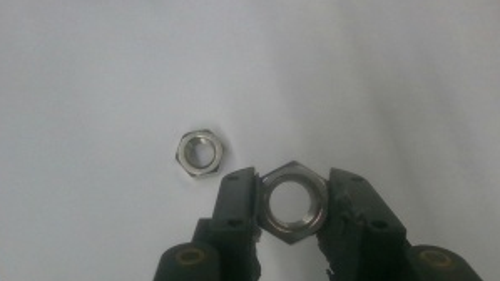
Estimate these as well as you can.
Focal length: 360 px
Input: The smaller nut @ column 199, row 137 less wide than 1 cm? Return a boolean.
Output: false
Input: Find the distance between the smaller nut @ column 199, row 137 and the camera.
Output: 17.4 cm
